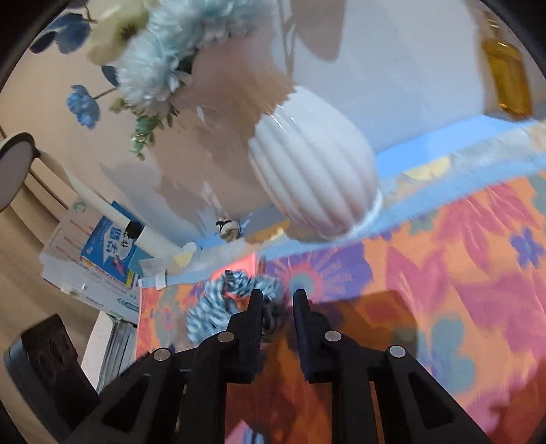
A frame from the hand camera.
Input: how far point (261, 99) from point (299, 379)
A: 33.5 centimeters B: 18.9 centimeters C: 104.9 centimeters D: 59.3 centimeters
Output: B: 18.9 centimeters
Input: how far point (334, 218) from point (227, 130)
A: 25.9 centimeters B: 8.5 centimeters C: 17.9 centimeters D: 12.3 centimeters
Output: C: 17.9 centimeters
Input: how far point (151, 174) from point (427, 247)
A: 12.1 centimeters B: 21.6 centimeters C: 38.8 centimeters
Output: C: 38.8 centimeters
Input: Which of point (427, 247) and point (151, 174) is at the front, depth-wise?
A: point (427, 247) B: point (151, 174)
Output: A: point (427, 247)
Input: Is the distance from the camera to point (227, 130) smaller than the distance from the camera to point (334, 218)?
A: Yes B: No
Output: B: No
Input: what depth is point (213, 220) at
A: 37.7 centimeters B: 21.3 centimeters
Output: A: 37.7 centimeters
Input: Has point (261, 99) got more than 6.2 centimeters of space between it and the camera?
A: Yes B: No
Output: A: Yes
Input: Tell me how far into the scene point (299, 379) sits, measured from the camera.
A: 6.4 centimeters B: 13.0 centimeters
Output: B: 13.0 centimeters
